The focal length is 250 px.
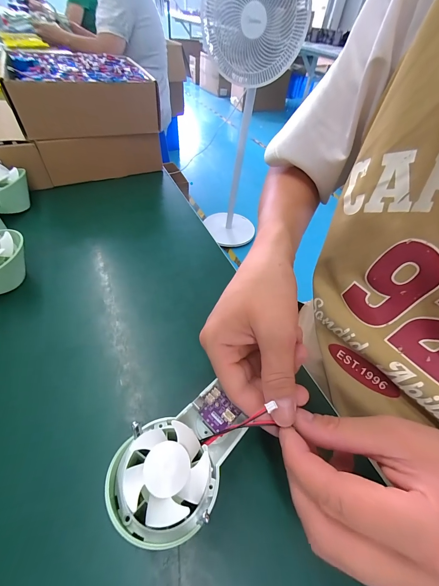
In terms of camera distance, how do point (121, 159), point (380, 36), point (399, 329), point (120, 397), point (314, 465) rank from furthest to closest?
point (121, 159), point (120, 397), point (399, 329), point (380, 36), point (314, 465)

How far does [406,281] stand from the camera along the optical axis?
21.1cm

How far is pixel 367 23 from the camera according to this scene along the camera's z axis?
0.596 feet

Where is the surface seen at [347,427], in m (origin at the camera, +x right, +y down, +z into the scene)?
(0.080, 0.083, 0.155)

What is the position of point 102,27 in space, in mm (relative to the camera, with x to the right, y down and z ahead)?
(-544, -1235, 1114)

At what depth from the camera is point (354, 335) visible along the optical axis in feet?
0.750

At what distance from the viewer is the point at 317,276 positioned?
0.826 ft

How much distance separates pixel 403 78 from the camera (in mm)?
153

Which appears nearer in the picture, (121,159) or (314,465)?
(314,465)

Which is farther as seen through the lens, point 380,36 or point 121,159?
point 121,159

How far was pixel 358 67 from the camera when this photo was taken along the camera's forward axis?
196 millimetres

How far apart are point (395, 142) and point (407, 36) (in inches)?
2.66

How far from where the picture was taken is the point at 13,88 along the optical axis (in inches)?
12.53

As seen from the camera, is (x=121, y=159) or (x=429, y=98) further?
(x=121, y=159)

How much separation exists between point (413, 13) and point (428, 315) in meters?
0.212

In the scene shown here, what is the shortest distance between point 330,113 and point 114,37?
1.578 metres

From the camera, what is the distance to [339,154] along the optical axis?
9.20 inches

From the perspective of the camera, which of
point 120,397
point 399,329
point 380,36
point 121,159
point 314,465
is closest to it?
point 314,465

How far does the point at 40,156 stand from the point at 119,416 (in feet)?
1.345

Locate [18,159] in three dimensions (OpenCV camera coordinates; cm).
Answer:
(-30.1, -20.1, 36.4)

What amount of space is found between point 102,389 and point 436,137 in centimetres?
43.9

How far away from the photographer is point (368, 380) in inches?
9.24

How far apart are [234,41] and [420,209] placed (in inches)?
40.75
